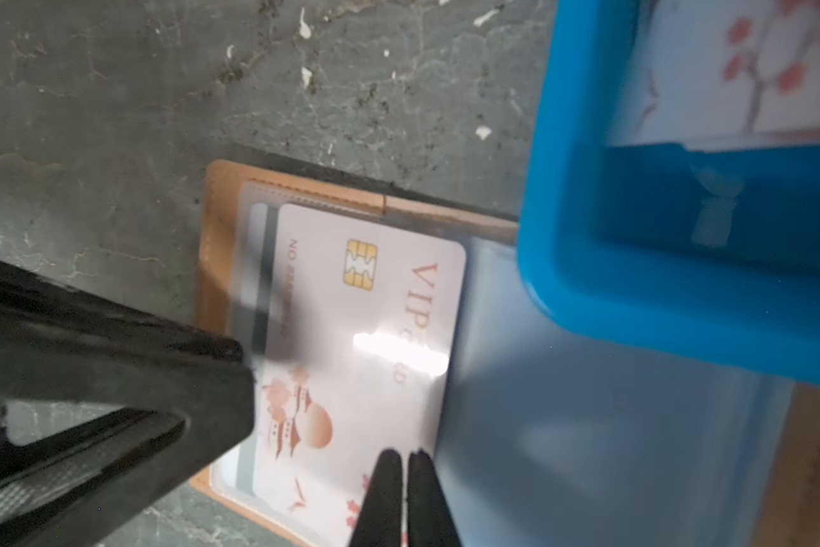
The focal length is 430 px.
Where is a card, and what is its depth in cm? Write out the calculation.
Position in the image: (365, 281)
Edges: (321, 539), (375, 222)
Apparent size = sqrt((375 - 321)^2 + (539 - 222)^2) = 322 px
Physical size: about 8.7 cm
Depth = focal length * physical size / apparent size = 430 * 8.7 / 322 = 11.6 cm
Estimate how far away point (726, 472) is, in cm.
8.8
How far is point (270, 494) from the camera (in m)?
0.129
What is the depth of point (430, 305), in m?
0.106
